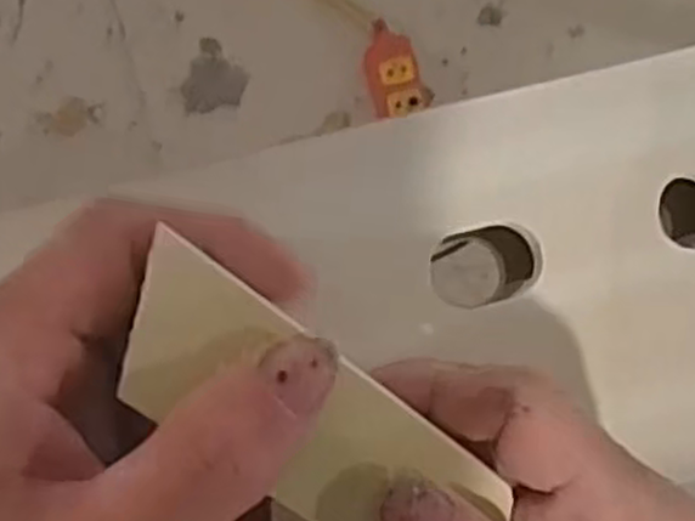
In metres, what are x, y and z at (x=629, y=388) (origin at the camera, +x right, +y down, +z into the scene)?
(0.082, 0.037, 0.267)

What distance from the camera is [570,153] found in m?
0.268

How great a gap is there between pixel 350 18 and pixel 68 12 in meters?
0.319

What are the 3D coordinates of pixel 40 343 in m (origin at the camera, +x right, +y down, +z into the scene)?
(-0.057, 0.016, 0.173)

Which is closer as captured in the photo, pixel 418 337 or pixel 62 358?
pixel 62 358

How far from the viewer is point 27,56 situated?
3.560ft

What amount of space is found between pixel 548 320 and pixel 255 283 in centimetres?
10.5

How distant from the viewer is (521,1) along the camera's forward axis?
1170 millimetres

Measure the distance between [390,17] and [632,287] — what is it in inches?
36.55

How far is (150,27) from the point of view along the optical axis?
1105 millimetres

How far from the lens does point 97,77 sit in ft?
3.571

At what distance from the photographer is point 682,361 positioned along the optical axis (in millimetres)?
270

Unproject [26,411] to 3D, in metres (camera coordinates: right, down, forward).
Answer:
(-0.059, 0.028, 0.170)

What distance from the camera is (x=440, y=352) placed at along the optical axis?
0.256m

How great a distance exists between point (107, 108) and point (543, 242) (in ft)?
2.935

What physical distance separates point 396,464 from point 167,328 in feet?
0.186

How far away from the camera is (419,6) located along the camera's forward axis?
3.795 ft

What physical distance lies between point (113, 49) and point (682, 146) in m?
0.921

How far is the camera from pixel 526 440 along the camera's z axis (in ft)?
0.650
